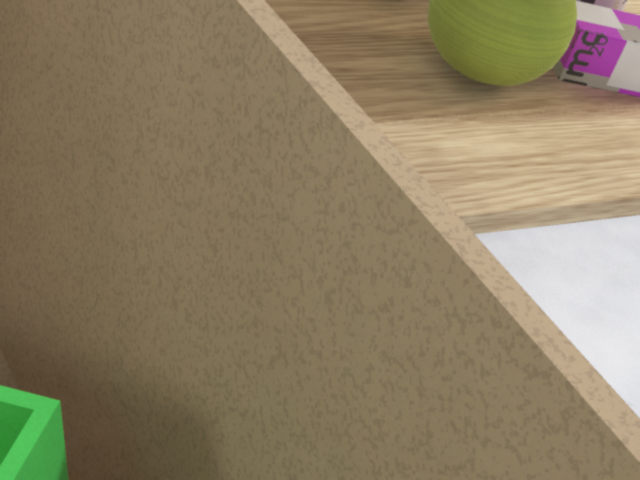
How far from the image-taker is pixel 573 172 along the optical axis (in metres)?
0.557

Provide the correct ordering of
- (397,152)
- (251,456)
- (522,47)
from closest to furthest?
(397,152) < (251,456) < (522,47)

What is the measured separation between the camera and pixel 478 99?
58.8cm

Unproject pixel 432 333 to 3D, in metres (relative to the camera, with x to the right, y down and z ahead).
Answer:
(0.018, 0.015, 0.195)

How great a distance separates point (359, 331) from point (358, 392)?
11mm

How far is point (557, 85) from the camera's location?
62.5 cm

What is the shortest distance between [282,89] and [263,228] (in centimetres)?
2.8

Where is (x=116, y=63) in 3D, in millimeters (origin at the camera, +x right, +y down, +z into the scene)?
(-47, -41, 284)

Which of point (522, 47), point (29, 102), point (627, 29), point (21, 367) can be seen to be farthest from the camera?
point (627, 29)

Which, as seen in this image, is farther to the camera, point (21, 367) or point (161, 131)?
point (21, 367)

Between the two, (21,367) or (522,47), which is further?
(522,47)

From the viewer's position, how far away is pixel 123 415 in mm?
303

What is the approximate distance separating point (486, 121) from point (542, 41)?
45mm

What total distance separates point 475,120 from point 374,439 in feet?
1.230

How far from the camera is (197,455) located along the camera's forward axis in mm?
271

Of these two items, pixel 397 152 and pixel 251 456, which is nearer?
pixel 397 152

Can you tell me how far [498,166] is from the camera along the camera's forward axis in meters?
0.542

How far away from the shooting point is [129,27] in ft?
0.906

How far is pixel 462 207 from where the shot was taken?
1.662 ft

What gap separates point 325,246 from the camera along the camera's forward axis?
0.716ft

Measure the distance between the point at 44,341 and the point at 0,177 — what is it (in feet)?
0.173

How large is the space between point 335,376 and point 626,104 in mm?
448

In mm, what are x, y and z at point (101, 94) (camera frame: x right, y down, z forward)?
(-53, -35, 293)
